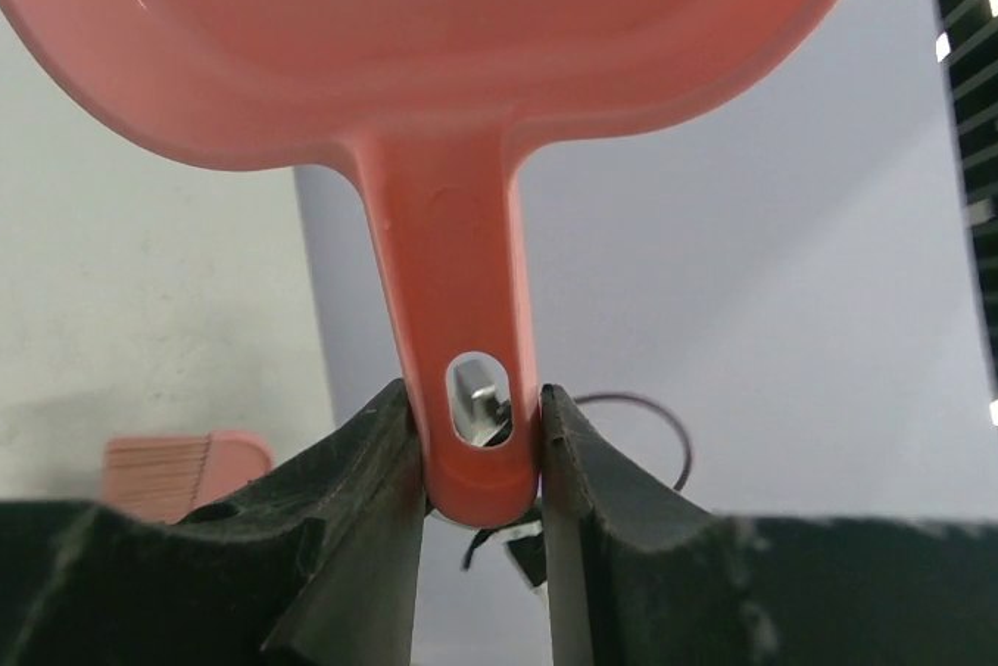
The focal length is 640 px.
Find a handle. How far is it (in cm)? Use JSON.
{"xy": [434, 183], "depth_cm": 10.7}
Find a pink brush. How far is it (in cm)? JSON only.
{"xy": [170, 473], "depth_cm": 43.6}
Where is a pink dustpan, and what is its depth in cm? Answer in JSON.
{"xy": [395, 69], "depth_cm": 10.9}
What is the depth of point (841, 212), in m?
0.874
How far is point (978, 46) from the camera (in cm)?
226.8
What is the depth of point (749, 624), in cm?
3.0
